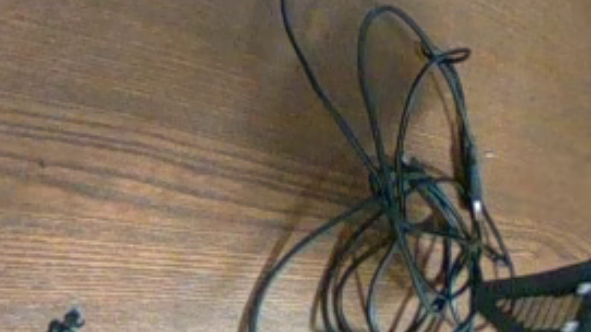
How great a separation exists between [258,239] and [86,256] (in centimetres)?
8.8

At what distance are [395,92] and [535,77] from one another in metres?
0.174

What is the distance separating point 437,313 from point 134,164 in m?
0.221

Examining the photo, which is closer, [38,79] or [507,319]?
[38,79]

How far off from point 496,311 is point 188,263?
15.5cm

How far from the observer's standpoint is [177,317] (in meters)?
0.329

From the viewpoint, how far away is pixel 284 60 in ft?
1.244

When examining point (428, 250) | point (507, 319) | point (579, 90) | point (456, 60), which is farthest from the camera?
point (579, 90)

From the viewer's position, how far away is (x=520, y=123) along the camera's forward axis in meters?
0.529

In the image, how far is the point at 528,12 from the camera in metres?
0.548

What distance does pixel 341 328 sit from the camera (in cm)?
39.3

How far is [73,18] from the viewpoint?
0.304m

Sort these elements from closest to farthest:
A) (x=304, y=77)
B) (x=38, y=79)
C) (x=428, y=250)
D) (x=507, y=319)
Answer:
(x=38, y=79), (x=507, y=319), (x=304, y=77), (x=428, y=250)

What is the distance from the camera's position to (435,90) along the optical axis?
1.515 feet

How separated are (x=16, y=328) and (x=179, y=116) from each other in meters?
0.112

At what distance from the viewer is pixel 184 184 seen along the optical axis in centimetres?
33.5

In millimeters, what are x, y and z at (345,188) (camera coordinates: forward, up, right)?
(402, -13, 29)

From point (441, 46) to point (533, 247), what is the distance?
175 mm

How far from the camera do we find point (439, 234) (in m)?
0.447

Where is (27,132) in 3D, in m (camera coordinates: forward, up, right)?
(0.290, 0.014, -0.105)

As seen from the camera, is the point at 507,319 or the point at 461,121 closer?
the point at 507,319

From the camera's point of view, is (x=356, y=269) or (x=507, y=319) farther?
(x=356, y=269)

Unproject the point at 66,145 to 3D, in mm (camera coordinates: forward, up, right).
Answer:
(300, 9, -93)
